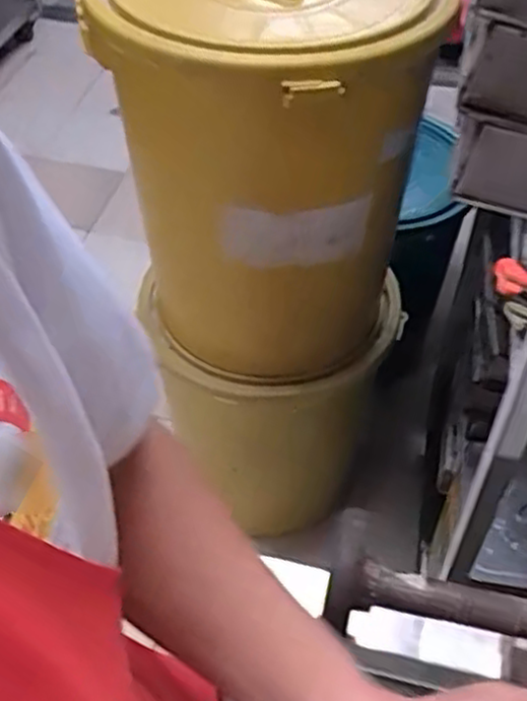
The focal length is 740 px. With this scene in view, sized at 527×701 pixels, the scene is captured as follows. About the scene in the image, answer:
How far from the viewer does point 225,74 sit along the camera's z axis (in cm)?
93.5

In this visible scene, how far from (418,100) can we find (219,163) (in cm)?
29.7

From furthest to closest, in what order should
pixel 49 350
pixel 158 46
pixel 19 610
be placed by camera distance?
pixel 158 46 > pixel 49 350 > pixel 19 610

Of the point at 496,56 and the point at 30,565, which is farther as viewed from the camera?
the point at 496,56

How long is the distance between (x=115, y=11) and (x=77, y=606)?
2.491 ft

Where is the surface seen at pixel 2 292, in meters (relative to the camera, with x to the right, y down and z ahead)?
(-0.089, -0.020, 0.256)

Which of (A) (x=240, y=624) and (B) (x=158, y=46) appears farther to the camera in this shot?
(B) (x=158, y=46)

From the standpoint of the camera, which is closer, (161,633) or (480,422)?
(161,633)

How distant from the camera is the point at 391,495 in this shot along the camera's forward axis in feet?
5.664

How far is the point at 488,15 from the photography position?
67.9cm

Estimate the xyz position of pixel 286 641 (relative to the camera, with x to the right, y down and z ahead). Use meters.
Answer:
(0.013, 0.163, 0.414)

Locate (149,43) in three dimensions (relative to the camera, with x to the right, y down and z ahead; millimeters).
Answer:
(-124, -335, 815)

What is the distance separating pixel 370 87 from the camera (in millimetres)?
779

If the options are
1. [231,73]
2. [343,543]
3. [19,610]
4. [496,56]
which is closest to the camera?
[19,610]

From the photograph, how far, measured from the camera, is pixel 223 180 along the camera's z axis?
1062 millimetres

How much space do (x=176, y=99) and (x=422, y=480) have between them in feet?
3.499

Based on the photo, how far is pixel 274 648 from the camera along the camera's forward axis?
16.18 inches

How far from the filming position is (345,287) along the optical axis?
1251 mm

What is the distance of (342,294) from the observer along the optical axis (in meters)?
1.260

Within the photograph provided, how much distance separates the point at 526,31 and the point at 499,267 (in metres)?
0.217

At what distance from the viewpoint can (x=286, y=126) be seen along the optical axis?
0.915 meters

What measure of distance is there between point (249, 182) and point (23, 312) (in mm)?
801

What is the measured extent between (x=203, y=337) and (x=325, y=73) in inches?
22.97
